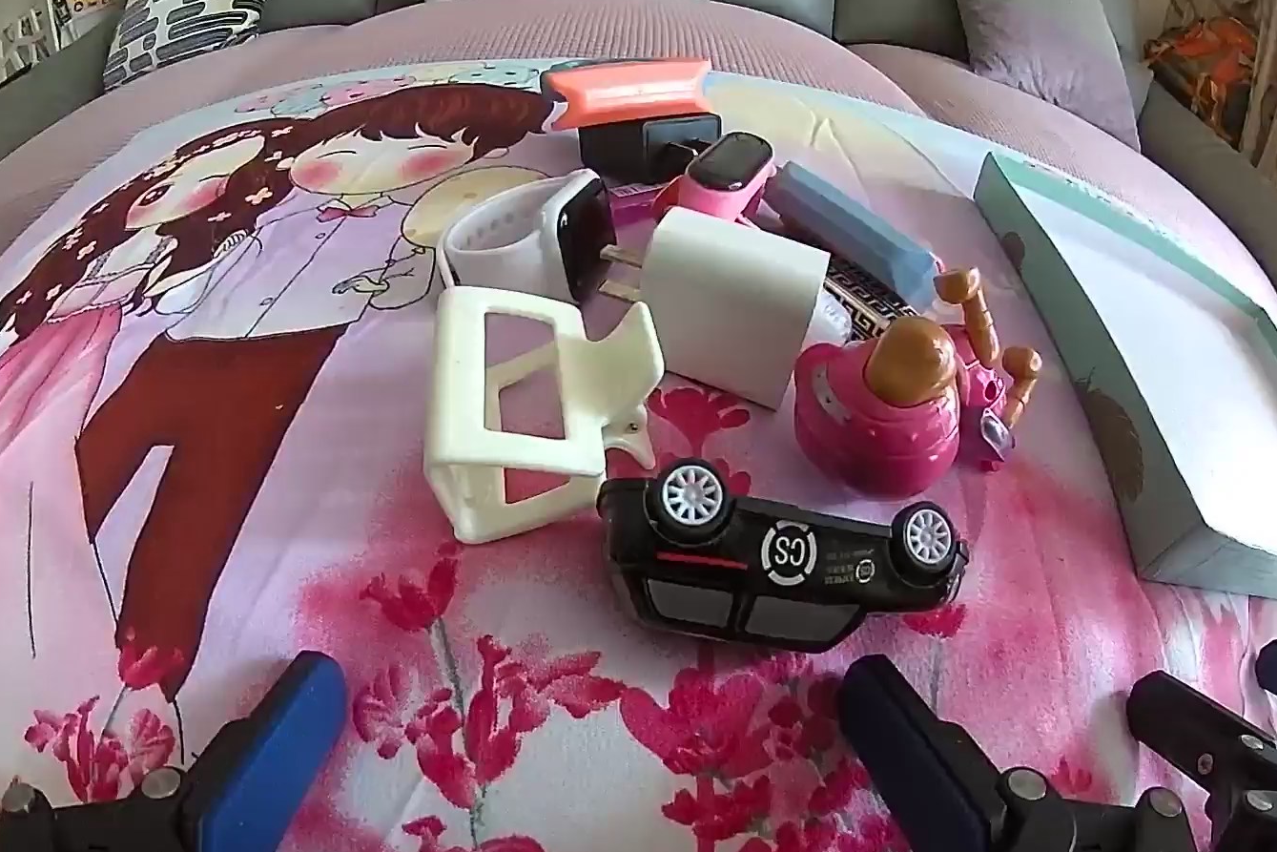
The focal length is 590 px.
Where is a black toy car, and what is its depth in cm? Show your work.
Position in the image: (700, 561)
Edges: (761, 644), (787, 504)
Apparent size = √((787 - 761)² + (644 - 504)²) = 142 px
Physical size ≈ 2.4 cm
Depth = focal length · physical size / apparent size = 590 · 2.4 / 142 = 10.0 cm
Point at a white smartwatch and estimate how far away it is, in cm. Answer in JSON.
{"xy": [536, 238], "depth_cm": 14.9}
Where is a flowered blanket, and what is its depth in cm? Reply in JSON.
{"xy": [579, 841], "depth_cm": 8.7}
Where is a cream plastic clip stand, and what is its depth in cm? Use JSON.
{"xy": [605, 376], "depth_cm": 12.0}
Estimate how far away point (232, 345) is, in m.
0.16
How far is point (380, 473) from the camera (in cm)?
13.2
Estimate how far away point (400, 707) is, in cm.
10.1
